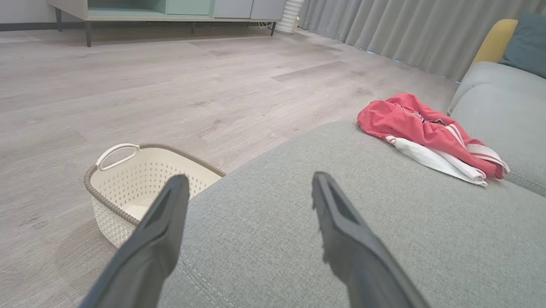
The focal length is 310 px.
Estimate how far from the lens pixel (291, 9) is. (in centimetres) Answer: Pixel (291, 9) is at a depth of 334.2 centimetres.
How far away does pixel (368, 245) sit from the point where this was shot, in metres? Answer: Relative to the camera, pixel (368, 245) sits at a depth of 0.075 metres.
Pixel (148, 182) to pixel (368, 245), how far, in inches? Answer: From pixel (148, 182) to pixel (368, 245) it is 29.7 inches.
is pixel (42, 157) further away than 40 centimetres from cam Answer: Yes.
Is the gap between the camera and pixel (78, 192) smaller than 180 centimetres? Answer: Yes.
